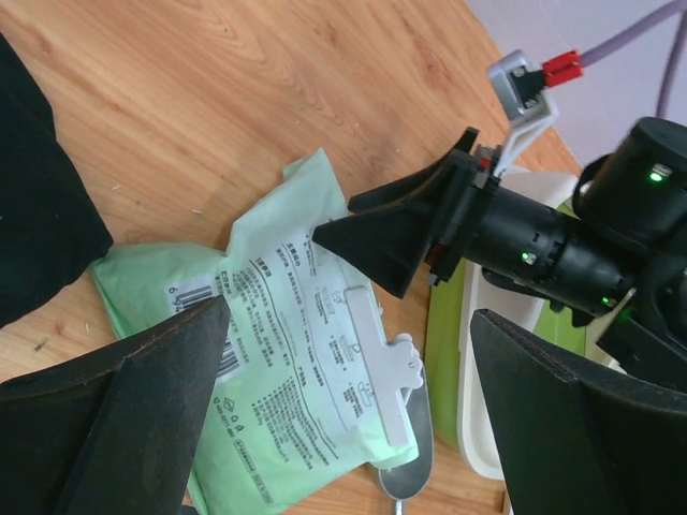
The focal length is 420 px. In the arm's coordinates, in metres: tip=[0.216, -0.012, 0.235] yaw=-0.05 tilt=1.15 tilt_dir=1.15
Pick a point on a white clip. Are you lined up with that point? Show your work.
White clip: at (394, 365)
Spot straight below the gripper: (169, 313)
Offset right in the picture ≈ 0.162 m
Offset up in the picture ≈ -0.039 m
Picture right, in the arm's axes = (cos(yaw), sin(yaw)) = (cos(-0.05), sin(-0.05)) = (0.999, -0.050)
Picture up, in the arm's axes = (-sin(yaw), cos(yaw)) = (0.050, 0.999)
Move = offset right * picture right + offset up * picture up = 0.162 * (0.999, -0.050) + (-0.039) * (0.050, 0.999) = (0.160, -0.047) m
Target = tip + move = (0.216, -0.012) + (0.160, -0.047) = (0.376, -0.059) m
Length of the move = sqrt(0.160^2 + (-0.047)^2) = 0.167 m
Lined up (within 0.02 m)? 0.167 >= 0.02, so no
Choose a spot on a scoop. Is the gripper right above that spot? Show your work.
Scoop: at (402, 483)
Spot straight below the gripper: (169, 313)
Offset right in the picture ≈ 0.239 m
Offset up in the picture ≈ -0.169 m
Picture right, in the arm's axes = (cos(yaw), sin(yaw)) = (cos(-0.05), sin(-0.05)) = (0.999, -0.050)
Picture up, in the arm's axes = (-sin(yaw), cos(yaw)) = (0.050, 0.999)
Move = offset right * picture right + offset up * picture up = 0.239 * (0.999, -0.050) + (-0.169) * (0.050, 0.999) = (0.230, -0.181) m
Target = tip + move = (0.216, -0.012) + (0.230, -0.181) = (0.446, -0.193) m
Length of the move = sqrt(0.230^2 + (-0.181)^2) = 0.293 m
Lined up (within 0.02 m)? 0.293 >= 0.02, so no
